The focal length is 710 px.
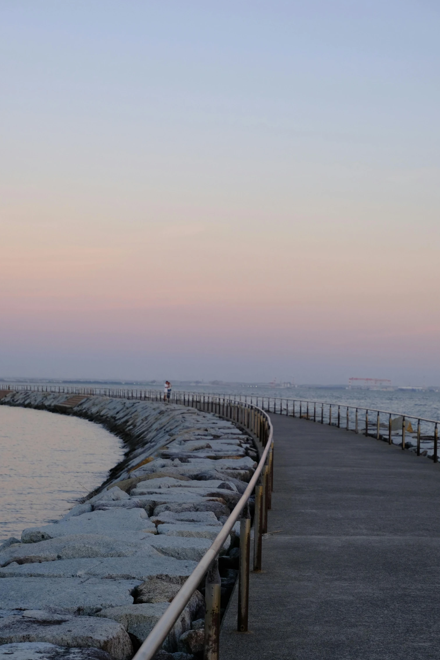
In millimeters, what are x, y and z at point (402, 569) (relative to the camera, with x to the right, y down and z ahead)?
(1451, 1907, 5639)

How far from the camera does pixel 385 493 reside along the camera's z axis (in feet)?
30.7

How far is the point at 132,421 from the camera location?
35.6m

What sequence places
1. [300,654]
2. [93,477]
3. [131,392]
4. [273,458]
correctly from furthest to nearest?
[131,392], [93,477], [273,458], [300,654]

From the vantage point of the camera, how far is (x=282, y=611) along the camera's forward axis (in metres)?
4.62

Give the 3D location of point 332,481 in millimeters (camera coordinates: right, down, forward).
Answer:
(1637, 2211, 10327)

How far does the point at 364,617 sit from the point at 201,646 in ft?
3.42

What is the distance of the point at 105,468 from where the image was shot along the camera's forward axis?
68.2 ft

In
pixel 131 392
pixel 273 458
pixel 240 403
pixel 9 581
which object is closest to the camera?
pixel 9 581

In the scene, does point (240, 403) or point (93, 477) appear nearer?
point (93, 477)

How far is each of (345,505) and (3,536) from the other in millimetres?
6091

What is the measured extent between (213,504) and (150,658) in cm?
610

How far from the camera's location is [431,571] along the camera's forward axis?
221 inches

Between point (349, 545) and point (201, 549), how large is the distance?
1.37 meters

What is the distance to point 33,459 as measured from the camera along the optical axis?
22869 millimetres

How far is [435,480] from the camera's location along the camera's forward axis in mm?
10596

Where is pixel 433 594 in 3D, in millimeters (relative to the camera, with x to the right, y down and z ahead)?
(1503, 1861, 5002)

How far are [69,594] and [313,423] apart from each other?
19895 mm

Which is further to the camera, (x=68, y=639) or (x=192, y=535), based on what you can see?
(x=192, y=535)

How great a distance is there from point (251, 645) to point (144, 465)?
28.9ft

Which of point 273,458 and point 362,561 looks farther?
point 273,458

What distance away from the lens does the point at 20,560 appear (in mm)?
6167

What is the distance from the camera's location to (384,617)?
14.7 feet
